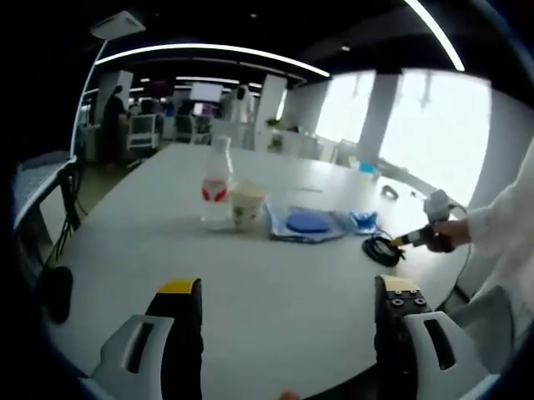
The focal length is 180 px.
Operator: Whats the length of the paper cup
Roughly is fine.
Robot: 4 inches.
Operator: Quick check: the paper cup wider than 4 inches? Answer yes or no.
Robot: No.
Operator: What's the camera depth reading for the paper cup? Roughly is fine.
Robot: 13 inches.
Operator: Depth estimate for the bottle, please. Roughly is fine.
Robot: 11 inches.
